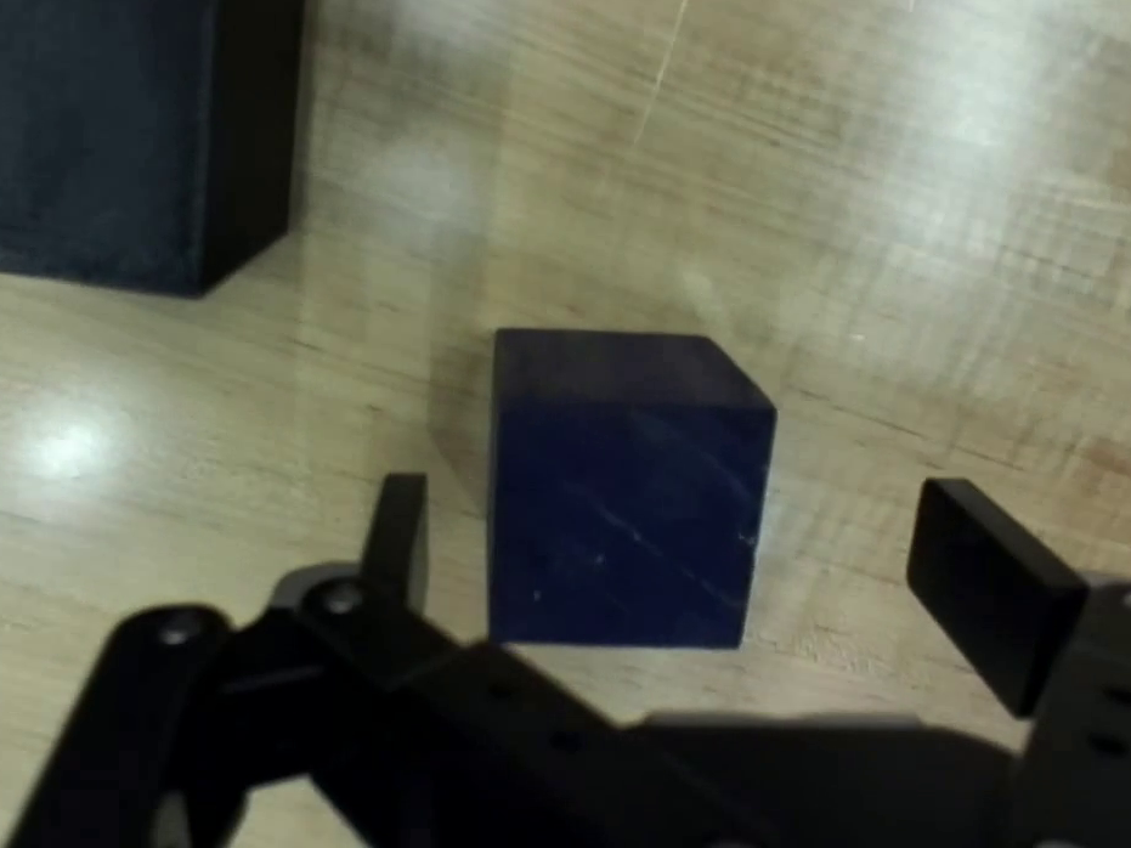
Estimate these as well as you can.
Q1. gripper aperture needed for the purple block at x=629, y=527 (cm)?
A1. 5.0 centimeters

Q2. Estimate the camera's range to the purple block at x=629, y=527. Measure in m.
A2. 0.162 meters

